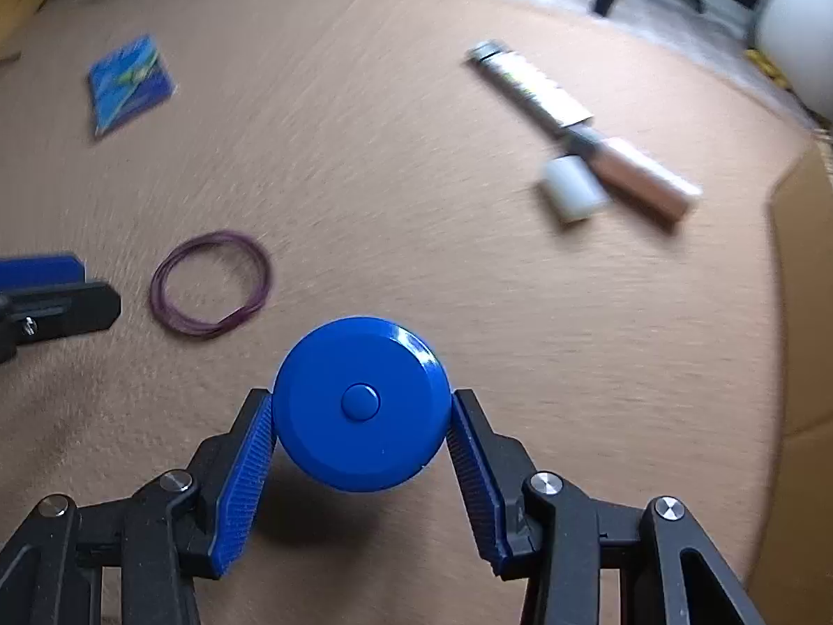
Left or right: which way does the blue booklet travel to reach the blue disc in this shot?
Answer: right
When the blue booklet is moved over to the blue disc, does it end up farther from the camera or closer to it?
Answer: closer
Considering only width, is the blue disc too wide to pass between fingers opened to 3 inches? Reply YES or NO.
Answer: NO
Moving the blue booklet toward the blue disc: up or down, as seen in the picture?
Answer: down
